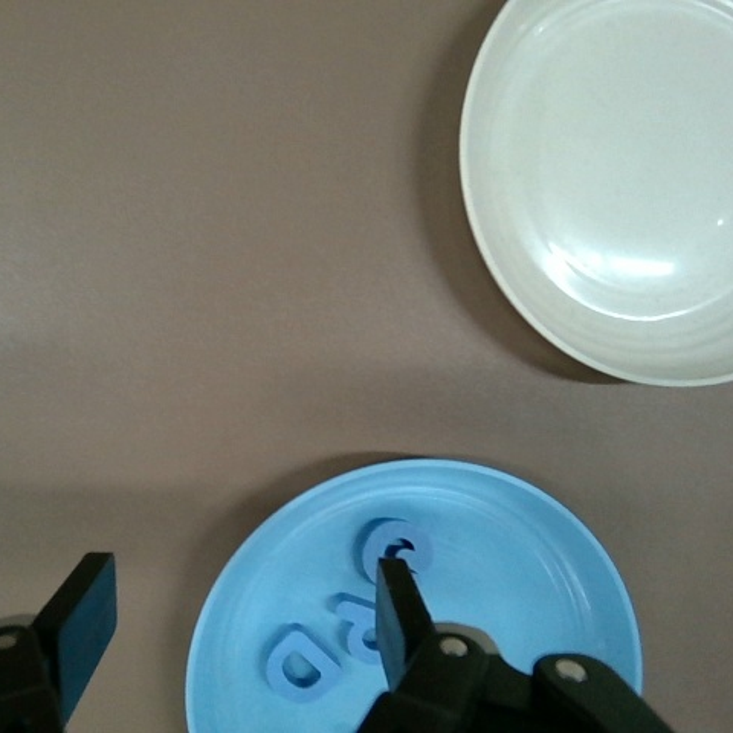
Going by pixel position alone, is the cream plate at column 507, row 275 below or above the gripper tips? above
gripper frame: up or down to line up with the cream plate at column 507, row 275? up
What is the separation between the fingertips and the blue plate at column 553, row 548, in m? 0.168
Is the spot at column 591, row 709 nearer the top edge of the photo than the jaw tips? no
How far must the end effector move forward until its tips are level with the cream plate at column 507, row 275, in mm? 100
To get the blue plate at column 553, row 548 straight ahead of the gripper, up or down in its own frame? down
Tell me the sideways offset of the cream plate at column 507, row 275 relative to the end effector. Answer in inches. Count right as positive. +4.2
